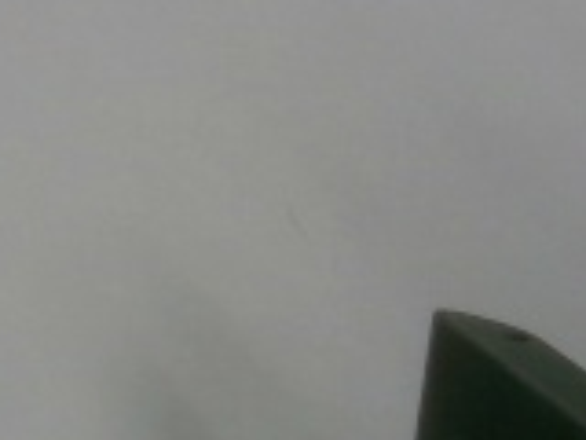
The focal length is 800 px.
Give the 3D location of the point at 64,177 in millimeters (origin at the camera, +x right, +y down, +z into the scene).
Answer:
(-55, -10, 187)

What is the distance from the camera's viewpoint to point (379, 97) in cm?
20.7

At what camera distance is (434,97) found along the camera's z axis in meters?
0.209

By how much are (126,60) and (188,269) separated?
0.060 m

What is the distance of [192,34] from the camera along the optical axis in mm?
209

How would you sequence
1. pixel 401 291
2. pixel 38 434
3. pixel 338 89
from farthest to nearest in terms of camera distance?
pixel 338 89 > pixel 401 291 > pixel 38 434

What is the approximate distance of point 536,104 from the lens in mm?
211

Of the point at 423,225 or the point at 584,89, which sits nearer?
the point at 423,225

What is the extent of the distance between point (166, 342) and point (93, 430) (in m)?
0.025

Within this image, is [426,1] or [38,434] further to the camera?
[426,1]

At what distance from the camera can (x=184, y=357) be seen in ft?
0.564

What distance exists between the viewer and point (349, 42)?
214mm

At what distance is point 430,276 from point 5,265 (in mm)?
96

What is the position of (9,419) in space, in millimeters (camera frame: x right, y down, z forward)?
(-60, 43, 160)

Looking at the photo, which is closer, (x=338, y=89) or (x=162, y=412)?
(x=162, y=412)

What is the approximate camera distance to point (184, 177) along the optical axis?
7.52 inches

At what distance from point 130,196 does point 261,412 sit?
0.059 meters

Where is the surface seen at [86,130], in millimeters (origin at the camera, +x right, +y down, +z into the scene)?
(-51, -22, 193)

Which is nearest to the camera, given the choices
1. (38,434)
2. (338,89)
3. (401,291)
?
(38,434)

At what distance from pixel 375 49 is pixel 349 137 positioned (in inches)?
1.05

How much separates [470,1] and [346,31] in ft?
0.108

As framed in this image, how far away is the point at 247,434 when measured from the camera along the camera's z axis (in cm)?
16.7

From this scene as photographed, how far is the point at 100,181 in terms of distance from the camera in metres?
0.188
